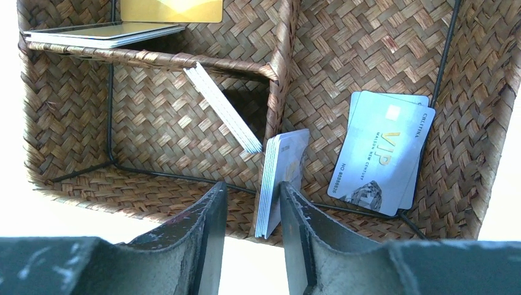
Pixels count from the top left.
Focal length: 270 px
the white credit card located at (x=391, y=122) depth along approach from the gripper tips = 6 cm
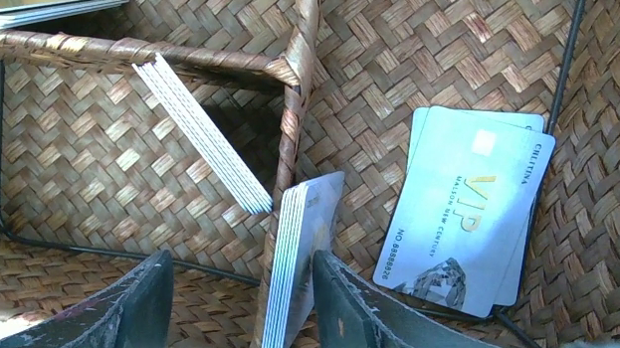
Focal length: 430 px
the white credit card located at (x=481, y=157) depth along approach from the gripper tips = 5 cm
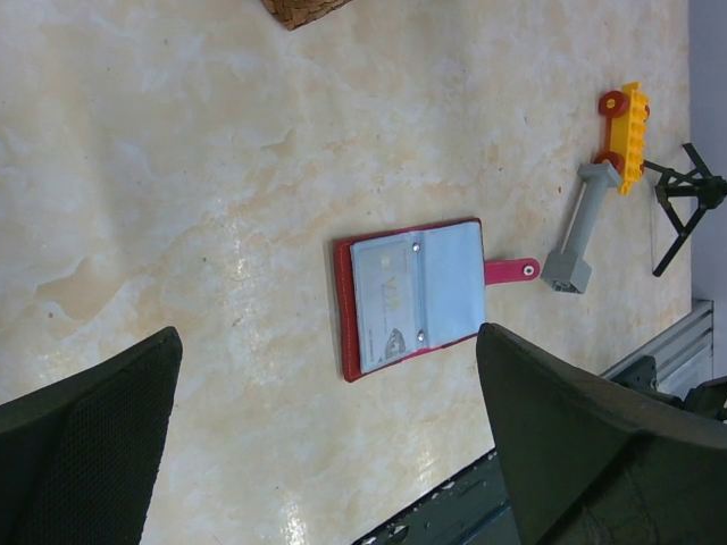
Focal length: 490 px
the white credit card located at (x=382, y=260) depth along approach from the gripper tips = 16 cm
